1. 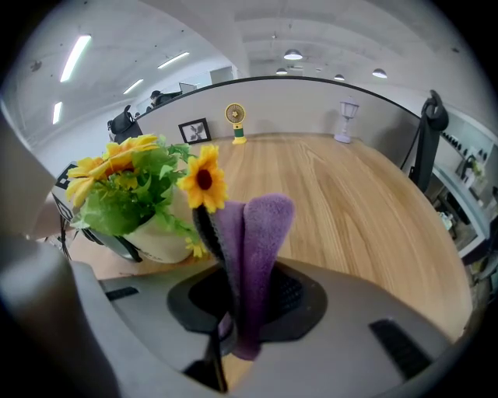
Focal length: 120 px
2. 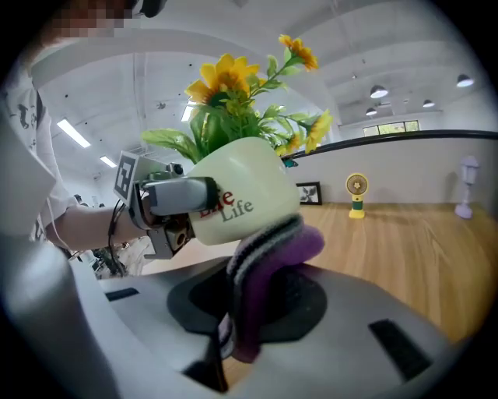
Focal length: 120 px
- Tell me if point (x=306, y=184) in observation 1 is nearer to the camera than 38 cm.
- yes
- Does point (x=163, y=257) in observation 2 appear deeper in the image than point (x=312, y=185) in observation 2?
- no
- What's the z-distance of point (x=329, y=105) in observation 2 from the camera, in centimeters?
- 286.4 cm
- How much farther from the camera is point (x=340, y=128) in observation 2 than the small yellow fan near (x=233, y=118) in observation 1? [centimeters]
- 360.6 cm
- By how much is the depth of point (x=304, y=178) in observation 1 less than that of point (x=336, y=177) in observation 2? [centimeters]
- 19.2 cm
